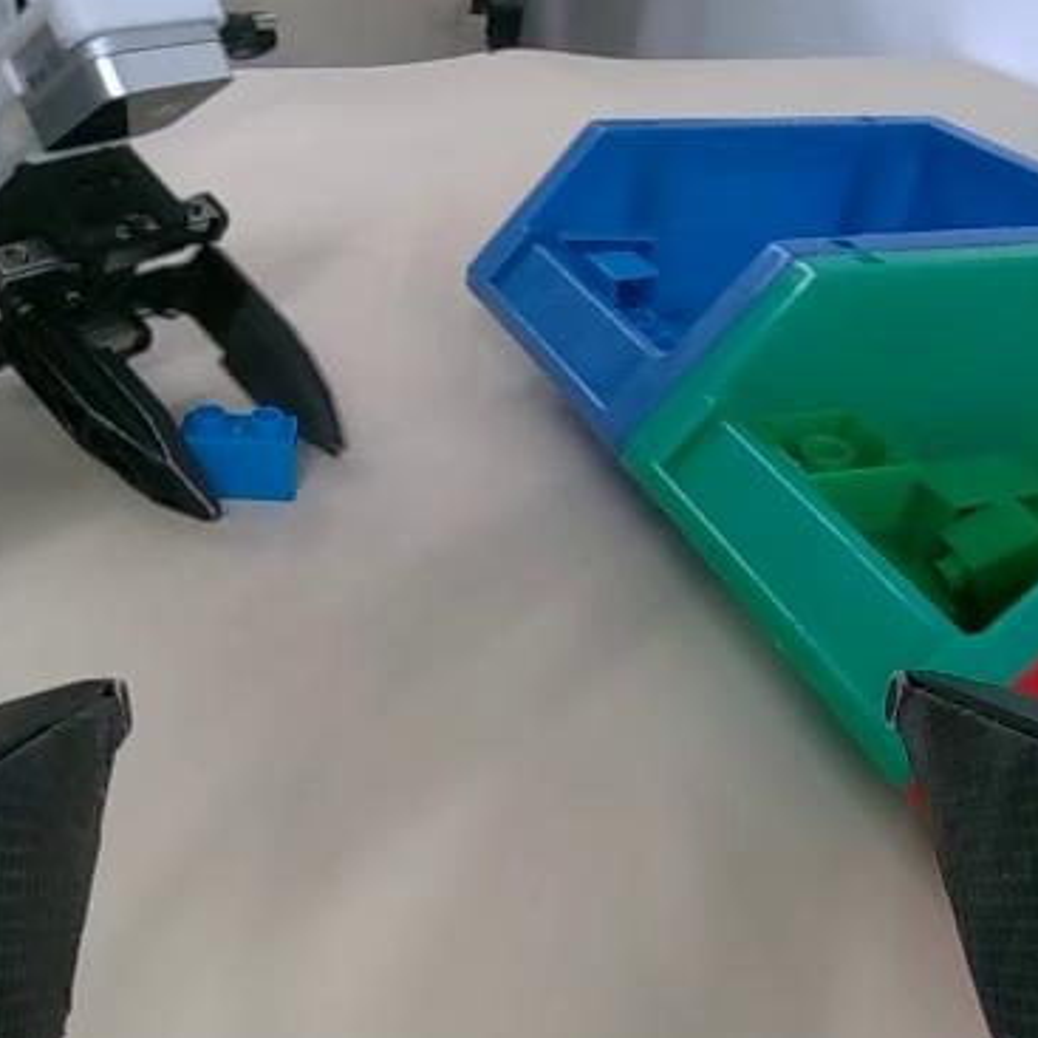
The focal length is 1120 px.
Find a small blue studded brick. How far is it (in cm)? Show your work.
Pixel: (247, 456)
Opposite edges: (193, 452), (298, 452)
Span in the image = 298 - 193 = 105 px
Physical span ≈ 2.8 cm
Depth = focal length × physical span / span in the image = 1120 × 2.8 / 105 = 29.9 cm
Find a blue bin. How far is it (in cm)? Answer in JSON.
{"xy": [657, 230], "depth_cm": 37.6}
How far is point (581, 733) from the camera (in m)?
0.251
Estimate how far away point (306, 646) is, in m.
0.270
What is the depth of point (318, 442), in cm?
32.8
